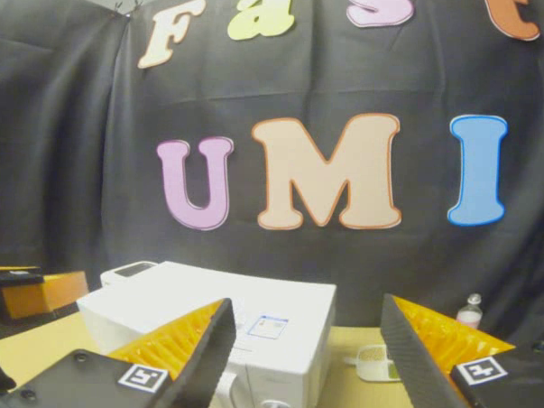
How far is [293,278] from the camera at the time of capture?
28.82 inches

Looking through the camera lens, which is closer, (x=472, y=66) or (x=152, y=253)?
(x=472, y=66)

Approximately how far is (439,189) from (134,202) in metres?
0.89

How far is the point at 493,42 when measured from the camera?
1.551 ft

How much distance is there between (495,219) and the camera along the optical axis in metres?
0.55

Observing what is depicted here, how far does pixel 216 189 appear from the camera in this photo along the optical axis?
75.6 centimetres

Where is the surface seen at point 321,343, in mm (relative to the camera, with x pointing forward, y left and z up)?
(372, -66, -233)

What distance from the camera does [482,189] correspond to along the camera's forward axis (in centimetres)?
55.7

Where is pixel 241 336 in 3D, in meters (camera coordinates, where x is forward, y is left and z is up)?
(0.362, 0.047, -0.209)

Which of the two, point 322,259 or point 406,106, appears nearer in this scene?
point 406,106

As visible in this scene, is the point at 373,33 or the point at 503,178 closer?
the point at 503,178

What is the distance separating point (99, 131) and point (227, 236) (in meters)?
0.69

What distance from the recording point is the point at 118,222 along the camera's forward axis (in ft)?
3.05

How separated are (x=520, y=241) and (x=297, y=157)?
2.082 feet

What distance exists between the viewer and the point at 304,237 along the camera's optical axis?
27.91 inches

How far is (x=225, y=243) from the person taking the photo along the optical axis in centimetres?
77.5

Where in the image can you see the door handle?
[224,395]

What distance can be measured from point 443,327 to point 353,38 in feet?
2.51
